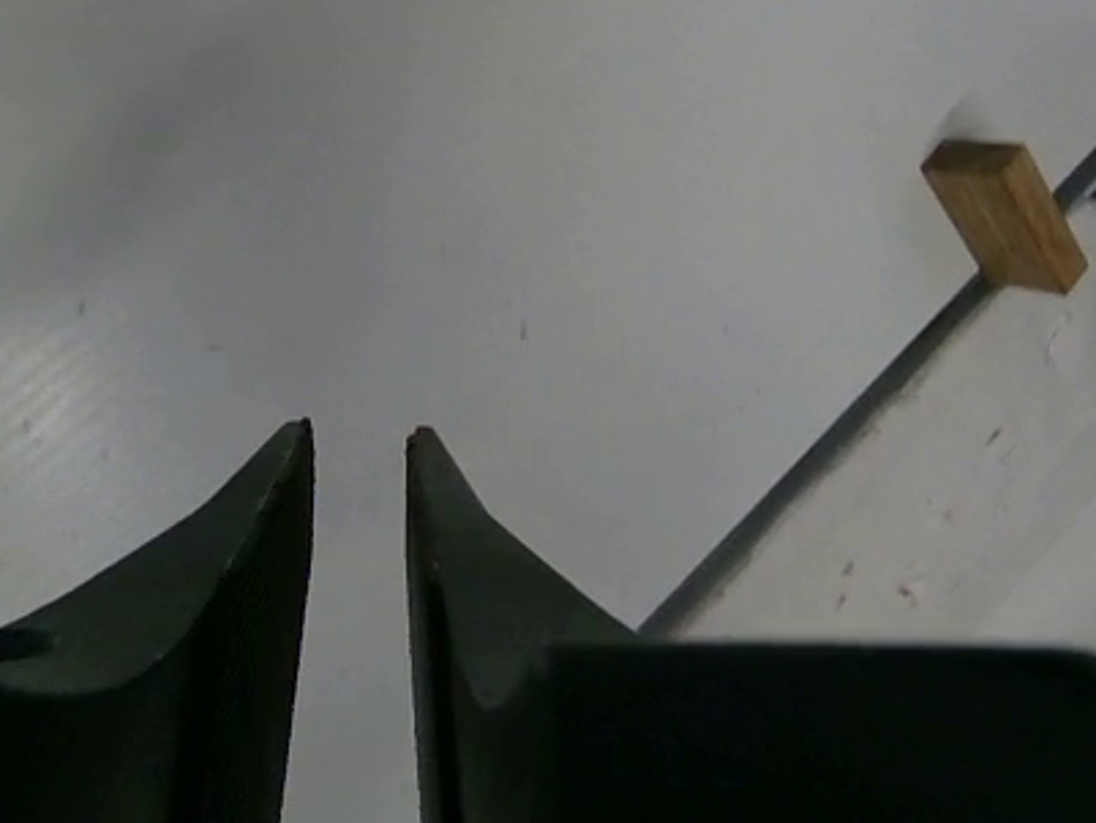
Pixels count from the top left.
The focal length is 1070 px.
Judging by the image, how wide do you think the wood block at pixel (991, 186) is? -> 1.2 in
